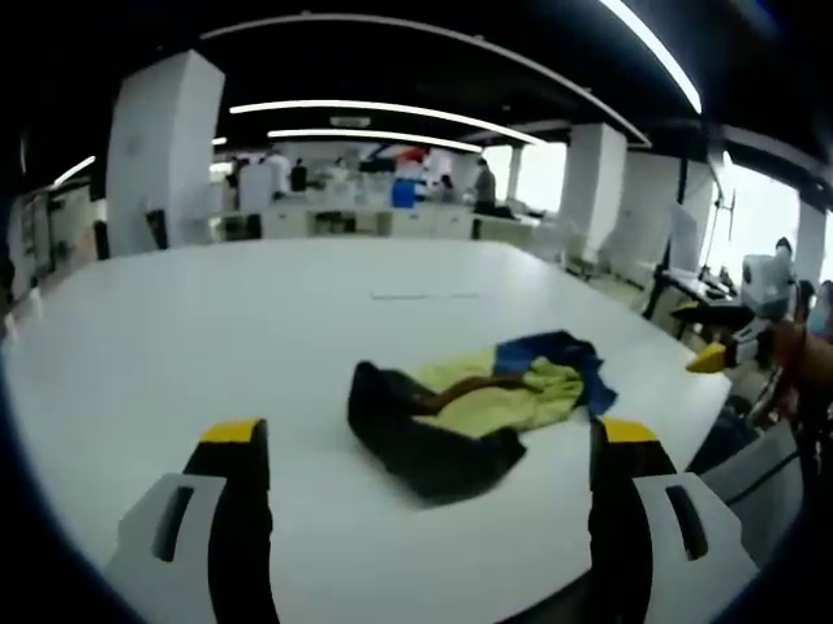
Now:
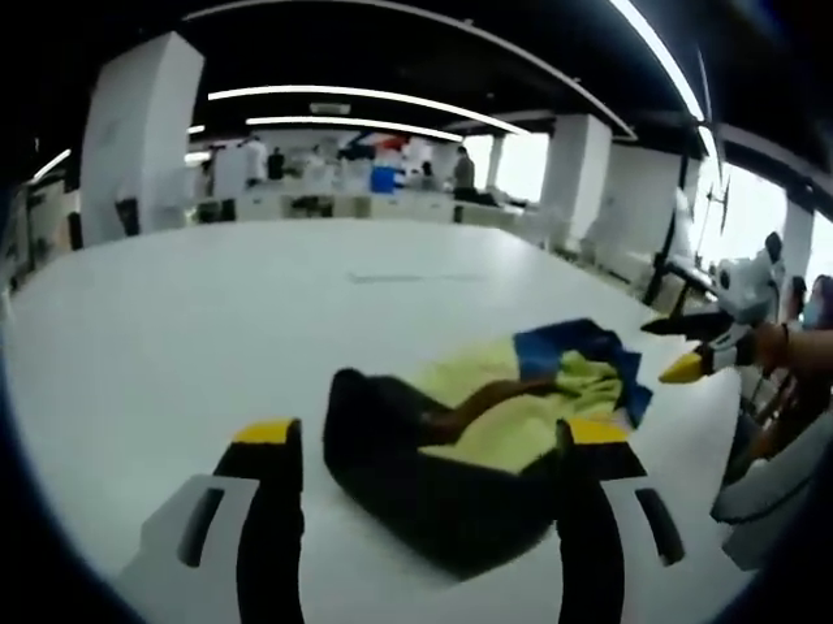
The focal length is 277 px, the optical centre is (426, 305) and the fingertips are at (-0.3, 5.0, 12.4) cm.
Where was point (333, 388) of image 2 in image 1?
[356, 374]
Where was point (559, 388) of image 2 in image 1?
[525, 384]
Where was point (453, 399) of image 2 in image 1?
[439, 387]
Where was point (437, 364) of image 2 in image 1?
[433, 364]
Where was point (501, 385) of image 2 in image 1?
[476, 380]
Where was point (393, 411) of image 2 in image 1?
[395, 392]
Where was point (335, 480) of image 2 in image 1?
[354, 434]
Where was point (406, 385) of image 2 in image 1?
[406, 376]
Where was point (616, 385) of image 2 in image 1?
[578, 386]
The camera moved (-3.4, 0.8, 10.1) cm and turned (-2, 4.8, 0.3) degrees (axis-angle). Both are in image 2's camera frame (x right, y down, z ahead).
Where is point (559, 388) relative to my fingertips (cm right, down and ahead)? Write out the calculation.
In image 1: (525, 384)
Lens distortion: too large to triangulate
Depth by eye ≈ 25.0 cm
Right of the camera ≈ 13.5 cm
Down from the camera ≈ 8.4 cm
From the fingertips = (right, down, depth) - fingertips = (13.5, 8.4, 25.0) - (-0.3, 5.0, 12.4) = (13.8, 3.4, 12.6) cm
Between the fingers? no
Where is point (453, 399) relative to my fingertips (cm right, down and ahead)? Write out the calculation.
In image 1: (439, 387)
Lens distortion: small
Corrected for the turn = (439, 387) rotated by (2, -4.8, -0.3) degrees = (416, 377)
Shift in x = 416 - 453 = -37 px
Pixels from centre = 416 - 426 = -10 px
Depth = (focal length · move right - pixels from centre · move ahead) / shift = (277 · (-3.4) - (-10) · 10.1) / (-37) = (-941.8 - (-101)) / (-37) = -840.8 / (-37) = 22.7 cm
Right of the camera ≈ 2.3 cm
Down from the camera ≈ 8.1 cm
From the fingertips = (right, down, depth) - fingertips = (2.3, 8.1, 22.7) - (-0.3, 5.0, 12.4) = (2.6, 3.1, 10.3) cm
Between the fingers? no
